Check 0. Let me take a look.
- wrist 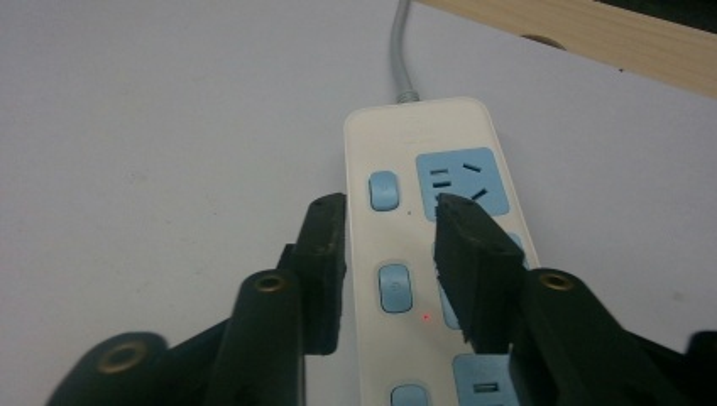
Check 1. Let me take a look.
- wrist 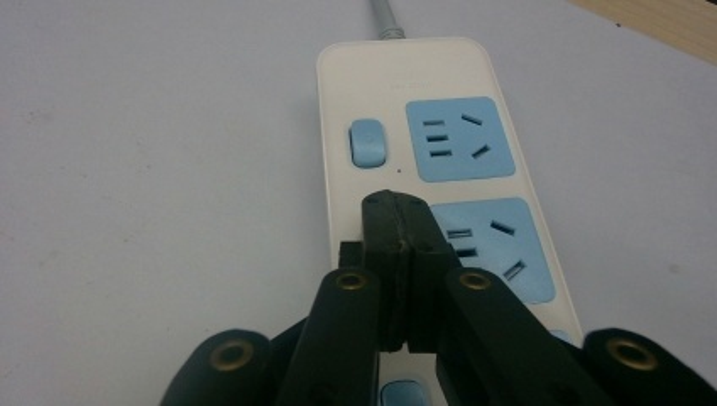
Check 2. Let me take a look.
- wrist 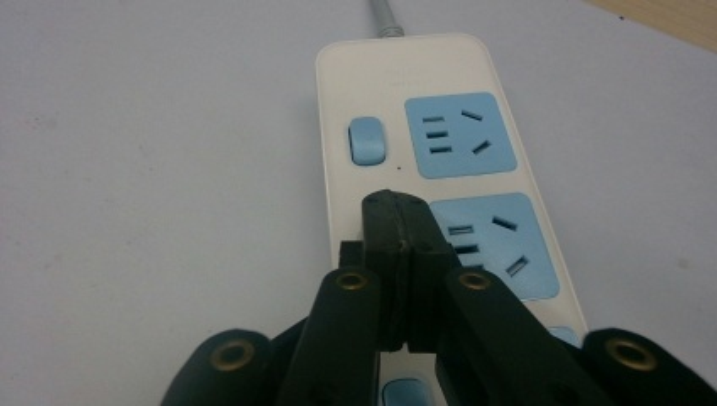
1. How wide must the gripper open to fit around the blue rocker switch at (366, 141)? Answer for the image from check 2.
Around 1.2 cm
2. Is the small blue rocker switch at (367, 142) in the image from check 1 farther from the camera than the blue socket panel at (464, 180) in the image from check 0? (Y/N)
N
